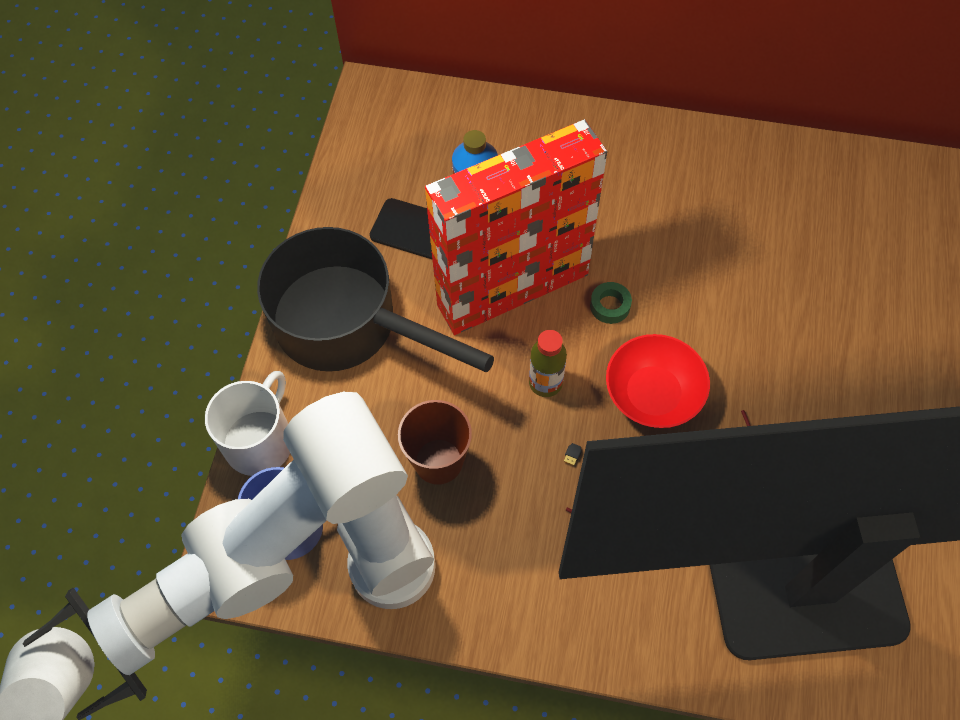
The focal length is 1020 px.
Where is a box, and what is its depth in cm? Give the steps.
Pixel: (515, 225)
Edges: (433, 263), (600, 193)
Size in the image = √((600 − 433)² + (263 − 193)²) = 181 px
True size ≈ 22.2 cm
Distance = focal length × true size ÷ size in the image = 1020 × 22.2 ÷ 181 = 125.1 cm
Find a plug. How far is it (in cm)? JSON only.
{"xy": [572, 454], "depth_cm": 129.9}
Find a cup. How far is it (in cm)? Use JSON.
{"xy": [45, 676], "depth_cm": 90.9}
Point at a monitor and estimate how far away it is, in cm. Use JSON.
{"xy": [773, 512], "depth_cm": 93.9}
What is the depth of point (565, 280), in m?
1.405
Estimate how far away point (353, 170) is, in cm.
151.0
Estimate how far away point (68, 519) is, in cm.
220.2
